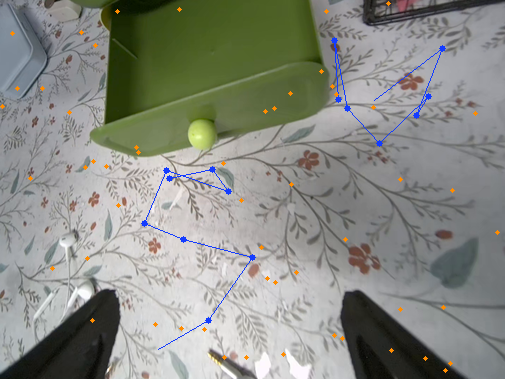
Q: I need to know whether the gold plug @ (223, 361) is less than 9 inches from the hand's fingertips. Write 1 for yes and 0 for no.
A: 1
